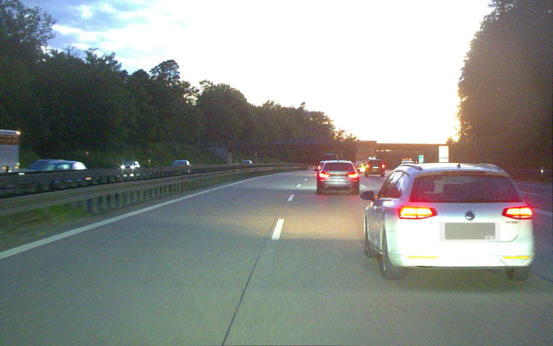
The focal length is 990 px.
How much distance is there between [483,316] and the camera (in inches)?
376

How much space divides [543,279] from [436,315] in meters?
1.28

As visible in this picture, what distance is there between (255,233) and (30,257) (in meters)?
5.73

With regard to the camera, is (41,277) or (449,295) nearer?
(449,295)

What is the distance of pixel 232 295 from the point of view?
35.3ft

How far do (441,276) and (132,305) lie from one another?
316 cm

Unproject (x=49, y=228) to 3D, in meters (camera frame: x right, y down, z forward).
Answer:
(-4.67, 1.22, 20.50)

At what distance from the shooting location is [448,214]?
1003 cm

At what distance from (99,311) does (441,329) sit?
3.31 m

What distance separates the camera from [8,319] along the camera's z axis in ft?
30.0

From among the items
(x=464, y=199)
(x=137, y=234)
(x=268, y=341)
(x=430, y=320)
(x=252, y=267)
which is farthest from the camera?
(x=137, y=234)

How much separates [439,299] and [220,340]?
10.9ft

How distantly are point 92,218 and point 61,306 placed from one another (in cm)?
1429

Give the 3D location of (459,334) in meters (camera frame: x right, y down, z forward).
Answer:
(1.59, 1.40, 8.47)

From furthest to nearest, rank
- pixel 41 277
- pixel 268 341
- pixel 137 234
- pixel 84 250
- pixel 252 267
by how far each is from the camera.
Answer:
pixel 137 234 > pixel 84 250 > pixel 252 267 > pixel 41 277 > pixel 268 341

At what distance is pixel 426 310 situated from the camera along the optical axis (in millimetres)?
9824

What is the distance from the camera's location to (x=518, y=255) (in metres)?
9.94

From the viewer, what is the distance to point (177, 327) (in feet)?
28.4

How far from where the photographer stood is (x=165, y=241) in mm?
17491

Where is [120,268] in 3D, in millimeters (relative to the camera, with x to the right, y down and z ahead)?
(-2102, 1341, 13427)

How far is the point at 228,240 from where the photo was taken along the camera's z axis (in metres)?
17.7

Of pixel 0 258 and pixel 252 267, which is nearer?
pixel 252 267

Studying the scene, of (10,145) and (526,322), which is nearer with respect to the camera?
(526,322)
